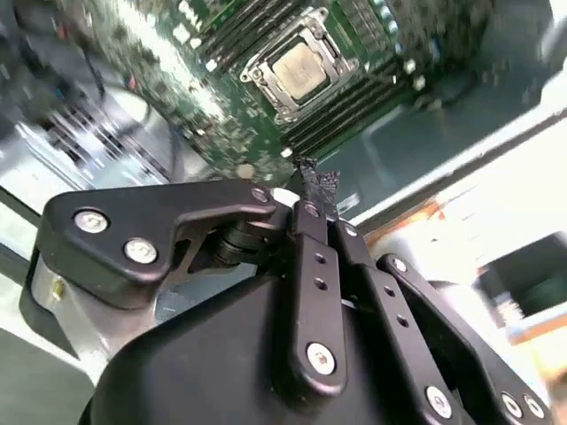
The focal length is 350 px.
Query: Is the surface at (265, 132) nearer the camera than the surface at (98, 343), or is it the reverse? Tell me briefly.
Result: the surface at (98, 343)
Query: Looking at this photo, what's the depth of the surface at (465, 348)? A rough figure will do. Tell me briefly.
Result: Approximately 90 millimeters.
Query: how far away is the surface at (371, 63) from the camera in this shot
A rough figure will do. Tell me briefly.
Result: Roughly 345 millimeters from the viewpoint.
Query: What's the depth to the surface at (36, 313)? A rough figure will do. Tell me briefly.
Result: About 80 millimeters from the camera.
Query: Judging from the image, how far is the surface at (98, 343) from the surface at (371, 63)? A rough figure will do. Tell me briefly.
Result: About 350 millimeters, straight-line.
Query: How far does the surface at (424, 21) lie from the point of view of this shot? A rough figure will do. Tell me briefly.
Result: 325 millimeters from the camera.
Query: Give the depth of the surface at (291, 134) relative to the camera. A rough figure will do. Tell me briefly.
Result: That's 381 millimeters.
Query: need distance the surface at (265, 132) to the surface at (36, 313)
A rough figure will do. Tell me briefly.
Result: approx 326 millimeters
